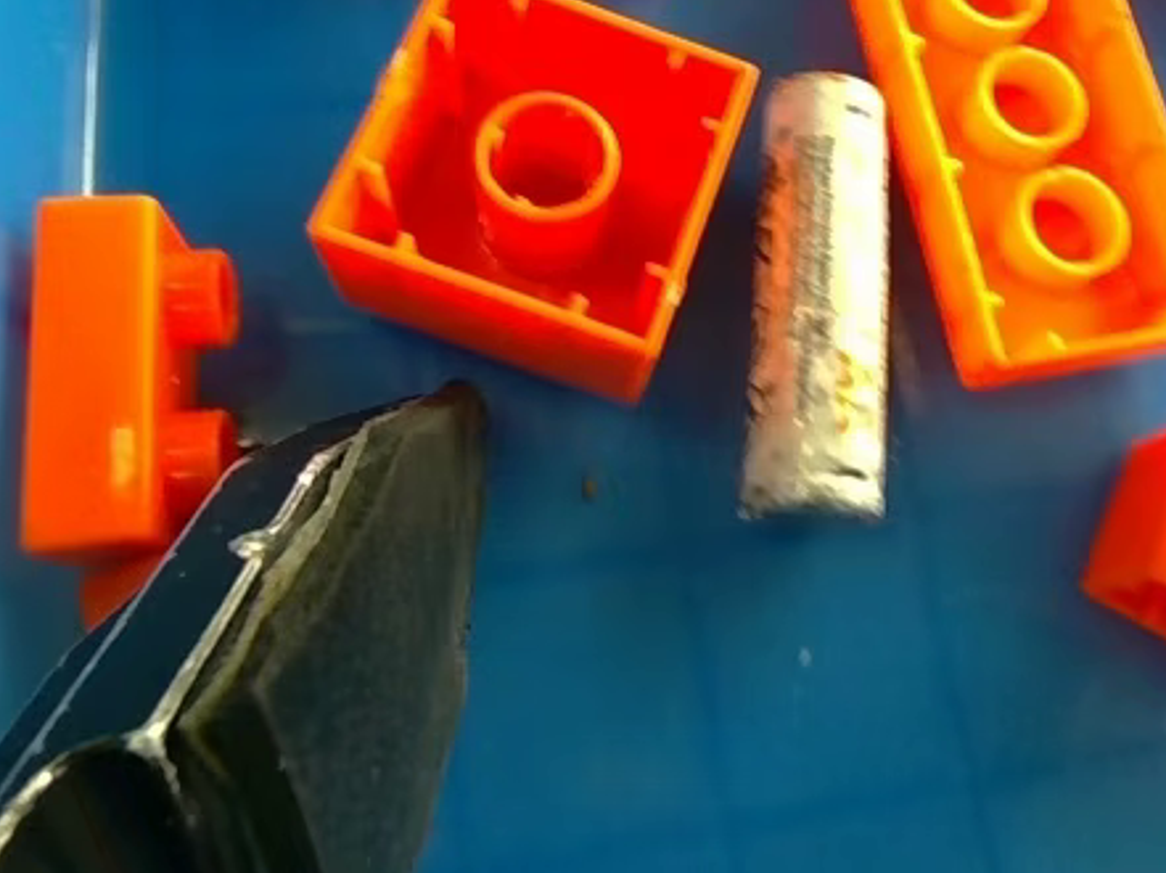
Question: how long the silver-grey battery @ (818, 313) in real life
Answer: 4.7 cm

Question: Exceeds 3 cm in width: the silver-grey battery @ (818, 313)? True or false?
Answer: false

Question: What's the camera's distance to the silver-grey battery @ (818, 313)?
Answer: 10.3 cm

